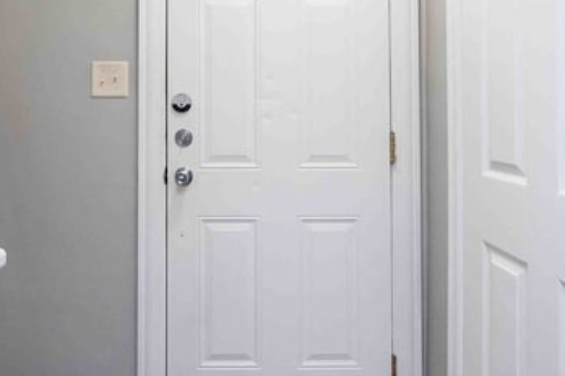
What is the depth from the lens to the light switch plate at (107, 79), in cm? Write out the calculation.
Edges: (90, 79), (129, 79)
True size parallel to the image plane: about 14.2 cm
Size in the image = 129 - 90 = 39 px
Focal length: about 490 px
Distance = focal length * true size / size in the image = 490 * 14.2 / 39 = 178.4 cm
